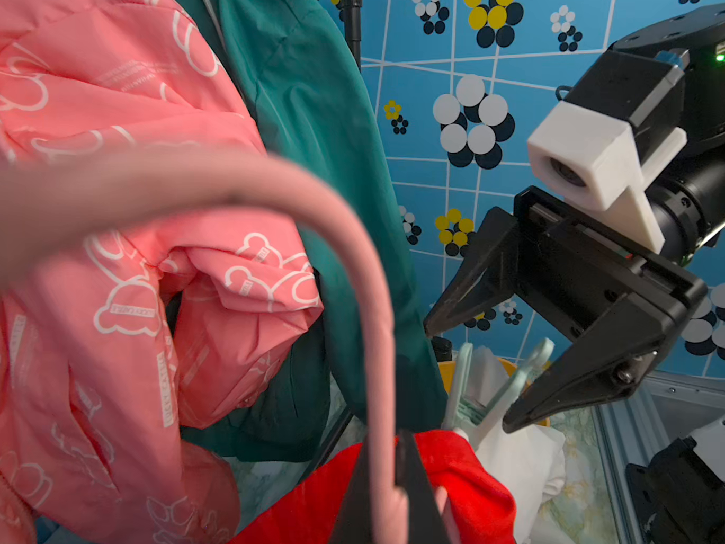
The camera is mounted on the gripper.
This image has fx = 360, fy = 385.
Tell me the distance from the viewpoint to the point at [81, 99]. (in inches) 7.0 inches
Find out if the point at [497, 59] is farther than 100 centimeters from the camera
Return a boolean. False
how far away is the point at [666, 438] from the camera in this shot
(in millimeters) 549 millimeters
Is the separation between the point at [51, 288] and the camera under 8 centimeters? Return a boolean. False
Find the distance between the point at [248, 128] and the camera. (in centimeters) 21.7 centimeters
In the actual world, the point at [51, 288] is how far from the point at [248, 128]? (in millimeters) 126 millimeters
